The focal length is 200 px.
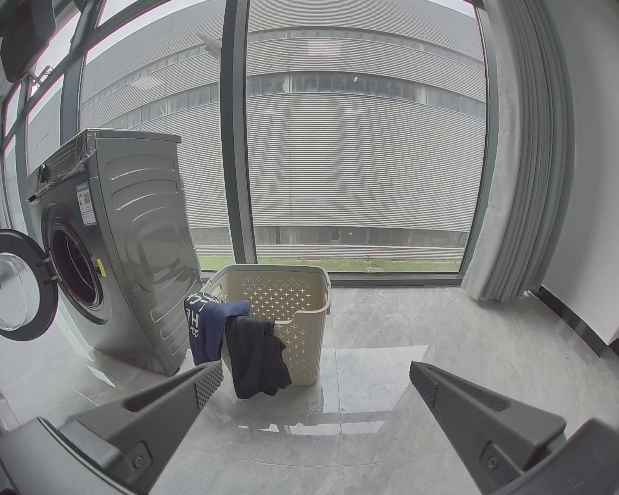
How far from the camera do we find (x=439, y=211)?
1119 mm

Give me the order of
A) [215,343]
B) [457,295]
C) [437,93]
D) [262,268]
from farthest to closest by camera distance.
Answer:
[457,295]
[437,93]
[262,268]
[215,343]

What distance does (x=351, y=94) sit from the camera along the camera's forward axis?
900mm

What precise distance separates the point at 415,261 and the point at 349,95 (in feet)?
3.517

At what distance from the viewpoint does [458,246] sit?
1.198 meters

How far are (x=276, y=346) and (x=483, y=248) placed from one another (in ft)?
3.936

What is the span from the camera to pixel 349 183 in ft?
3.544

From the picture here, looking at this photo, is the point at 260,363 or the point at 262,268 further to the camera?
the point at 262,268

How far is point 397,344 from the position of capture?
77.1 centimetres

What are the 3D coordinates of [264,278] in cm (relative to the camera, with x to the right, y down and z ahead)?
(-16.1, 11.1, 71.4)

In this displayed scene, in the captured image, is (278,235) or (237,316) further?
(278,235)

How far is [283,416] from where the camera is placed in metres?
0.498

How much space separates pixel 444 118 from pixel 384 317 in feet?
3.839

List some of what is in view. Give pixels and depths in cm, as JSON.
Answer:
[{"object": "basket", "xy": [279, 303], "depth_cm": 74.7}]

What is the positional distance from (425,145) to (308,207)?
29.87 inches

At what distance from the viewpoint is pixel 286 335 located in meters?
0.503

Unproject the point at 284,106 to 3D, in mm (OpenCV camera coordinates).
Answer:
(-128, -739, 930)

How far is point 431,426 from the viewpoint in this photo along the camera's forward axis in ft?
1.381
